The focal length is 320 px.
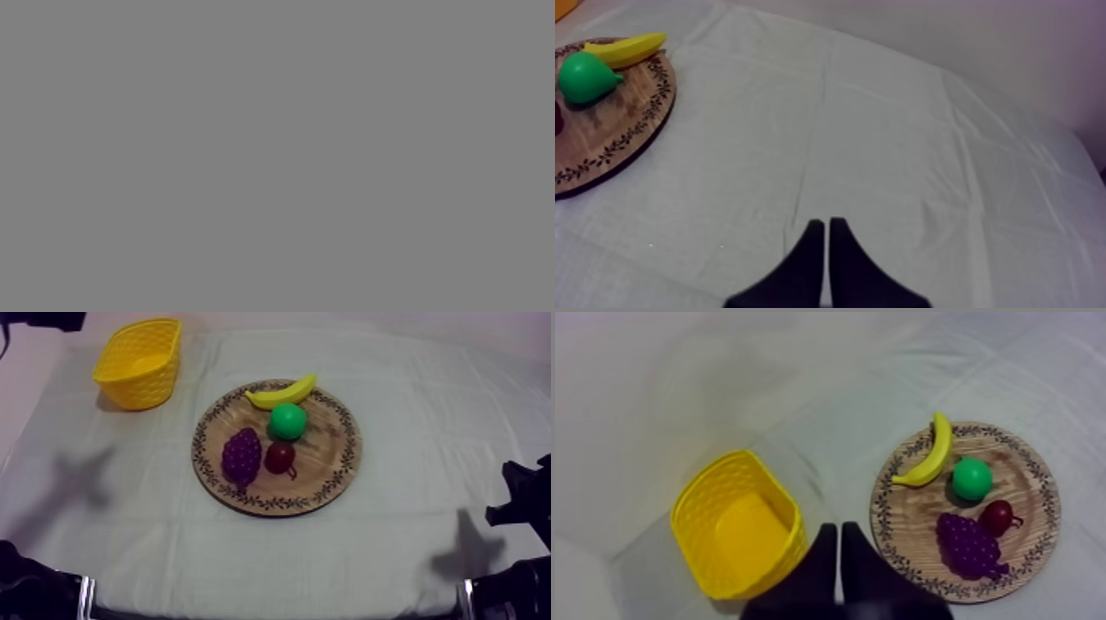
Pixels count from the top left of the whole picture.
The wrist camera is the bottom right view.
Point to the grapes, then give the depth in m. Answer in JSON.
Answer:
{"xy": [969, 546], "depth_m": 0.403}

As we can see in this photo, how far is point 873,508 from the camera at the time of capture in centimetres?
52.2

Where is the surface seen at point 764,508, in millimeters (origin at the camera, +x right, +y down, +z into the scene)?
(-123, 76, 585)

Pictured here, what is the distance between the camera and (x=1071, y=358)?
1.895 feet

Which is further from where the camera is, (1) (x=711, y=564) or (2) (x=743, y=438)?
(2) (x=743, y=438)

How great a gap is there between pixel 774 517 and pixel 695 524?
15.0 centimetres

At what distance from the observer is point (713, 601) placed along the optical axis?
20.15 inches

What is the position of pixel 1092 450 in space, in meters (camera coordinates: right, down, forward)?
(0.507, -0.036, 0.456)

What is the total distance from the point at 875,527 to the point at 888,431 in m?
0.203

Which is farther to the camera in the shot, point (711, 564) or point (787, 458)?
point (787, 458)

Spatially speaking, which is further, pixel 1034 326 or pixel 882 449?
pixel 1034 326

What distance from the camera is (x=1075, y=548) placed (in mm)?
386

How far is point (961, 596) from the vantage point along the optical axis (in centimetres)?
40.4

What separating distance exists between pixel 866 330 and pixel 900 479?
356mm

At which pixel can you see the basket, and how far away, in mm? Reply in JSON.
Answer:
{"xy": [736, 526], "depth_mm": 579}

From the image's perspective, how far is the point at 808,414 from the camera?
688 mm

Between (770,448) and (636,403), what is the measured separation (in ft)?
0.968

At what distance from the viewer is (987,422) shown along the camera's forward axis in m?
0.556

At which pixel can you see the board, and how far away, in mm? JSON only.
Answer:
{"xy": [1024, 474], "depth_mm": 474}

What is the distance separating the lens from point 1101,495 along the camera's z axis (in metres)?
0.409
